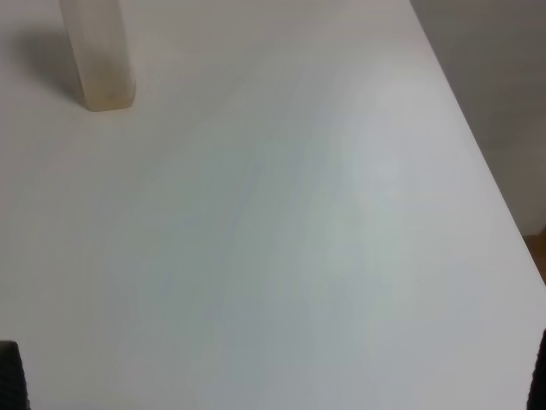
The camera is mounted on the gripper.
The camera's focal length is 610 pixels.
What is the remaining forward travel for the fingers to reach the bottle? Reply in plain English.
Approximately 37.4cm.
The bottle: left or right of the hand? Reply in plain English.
Hmm, left.
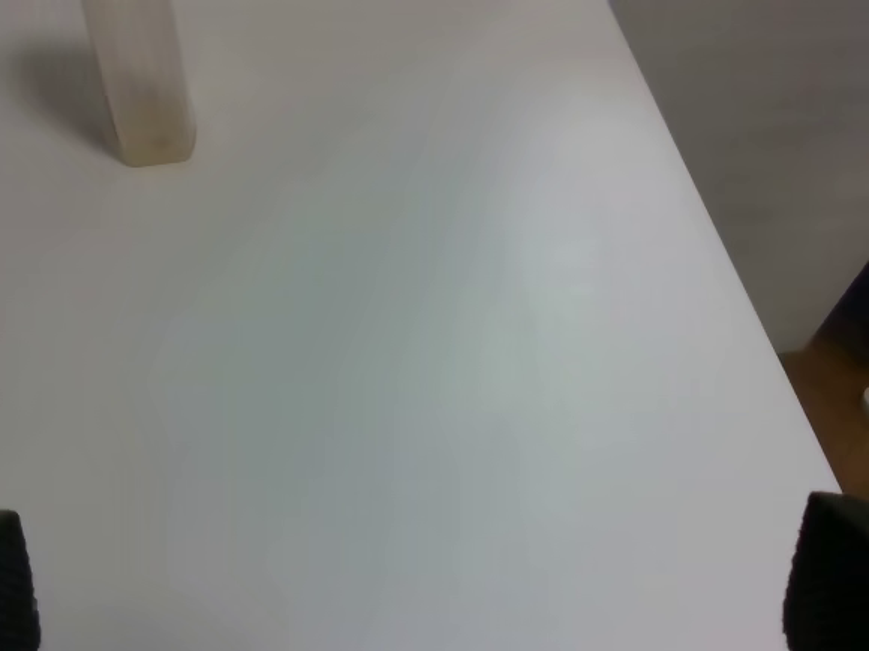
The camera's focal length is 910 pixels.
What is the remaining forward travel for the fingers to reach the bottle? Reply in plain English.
Approximately 37.4cm.
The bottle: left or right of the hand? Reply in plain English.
Hmm, left.
